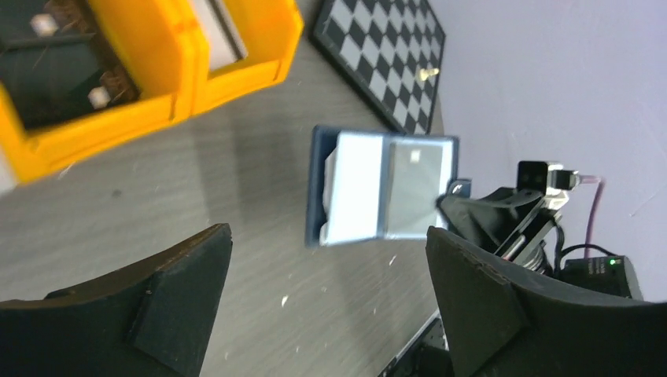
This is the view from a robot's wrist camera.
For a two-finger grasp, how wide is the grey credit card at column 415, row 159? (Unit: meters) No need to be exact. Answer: 0.05
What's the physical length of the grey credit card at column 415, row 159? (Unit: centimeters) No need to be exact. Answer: 9
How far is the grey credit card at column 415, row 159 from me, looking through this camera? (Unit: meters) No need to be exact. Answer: 0.32
